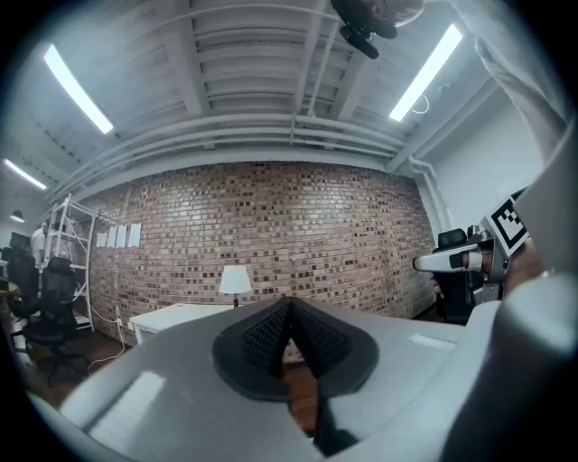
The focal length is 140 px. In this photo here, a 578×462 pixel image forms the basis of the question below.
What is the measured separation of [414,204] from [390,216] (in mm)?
780

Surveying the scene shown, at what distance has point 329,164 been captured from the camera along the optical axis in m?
1.76

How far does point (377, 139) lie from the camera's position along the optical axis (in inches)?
64.42

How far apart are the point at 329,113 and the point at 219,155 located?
162.2 centimetres

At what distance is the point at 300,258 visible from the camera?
4.447ft

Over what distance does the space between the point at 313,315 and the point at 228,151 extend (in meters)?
2.08

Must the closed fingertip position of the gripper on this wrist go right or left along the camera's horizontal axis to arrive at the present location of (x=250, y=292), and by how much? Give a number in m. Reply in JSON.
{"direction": "left", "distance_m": 0.365}

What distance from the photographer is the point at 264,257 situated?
4.299ft

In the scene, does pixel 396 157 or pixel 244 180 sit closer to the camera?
pixel 244 180

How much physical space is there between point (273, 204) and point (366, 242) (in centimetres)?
118.8

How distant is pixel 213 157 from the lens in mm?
1562

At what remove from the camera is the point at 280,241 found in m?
1.38

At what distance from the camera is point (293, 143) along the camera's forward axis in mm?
1785

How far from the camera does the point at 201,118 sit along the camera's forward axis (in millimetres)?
1066

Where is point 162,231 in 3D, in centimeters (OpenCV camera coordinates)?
(-143.3, 1.5, 122.1)

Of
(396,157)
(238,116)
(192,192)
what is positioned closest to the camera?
(238,116)

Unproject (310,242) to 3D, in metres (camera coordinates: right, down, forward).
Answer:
(0.232, 0.128, 1.415)

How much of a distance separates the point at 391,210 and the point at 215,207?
2.34 metres

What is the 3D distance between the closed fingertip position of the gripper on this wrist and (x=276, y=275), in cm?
123.7

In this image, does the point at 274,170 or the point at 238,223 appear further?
the point at 274,170

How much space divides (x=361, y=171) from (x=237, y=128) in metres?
1.79

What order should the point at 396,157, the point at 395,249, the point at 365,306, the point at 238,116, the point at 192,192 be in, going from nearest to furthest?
the point at 238,116 < the point at 365,306 < the point at 192,192 < the point at 395,249 < the point at 396,157

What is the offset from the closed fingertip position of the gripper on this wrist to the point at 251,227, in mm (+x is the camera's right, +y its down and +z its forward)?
(-386, -77, 1266)

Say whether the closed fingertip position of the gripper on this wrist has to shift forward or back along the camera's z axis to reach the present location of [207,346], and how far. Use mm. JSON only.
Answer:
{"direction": "back", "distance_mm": 66}

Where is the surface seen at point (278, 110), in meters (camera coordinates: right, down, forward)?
(-0.127, -1.587, 1.456)

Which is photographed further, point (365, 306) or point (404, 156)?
point (404, 156)

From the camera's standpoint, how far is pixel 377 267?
143.8 centimetres
